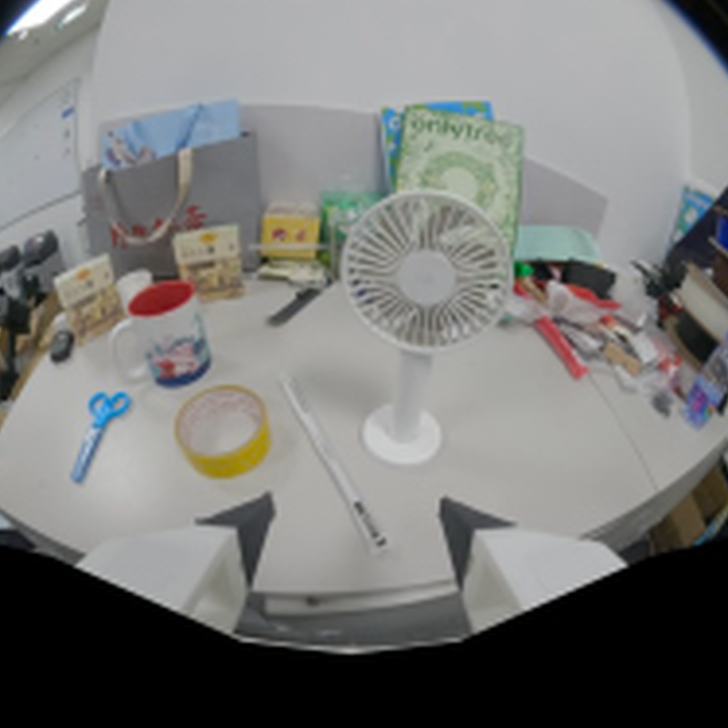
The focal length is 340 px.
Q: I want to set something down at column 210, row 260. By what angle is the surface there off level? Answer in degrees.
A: Approximately 89°
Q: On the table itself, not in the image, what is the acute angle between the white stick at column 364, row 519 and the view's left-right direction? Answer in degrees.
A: Approximately 60°
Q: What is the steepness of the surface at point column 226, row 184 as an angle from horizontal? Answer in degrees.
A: Approximately 89°
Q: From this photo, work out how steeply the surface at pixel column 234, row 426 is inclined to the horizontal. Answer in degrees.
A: Approximately 1°
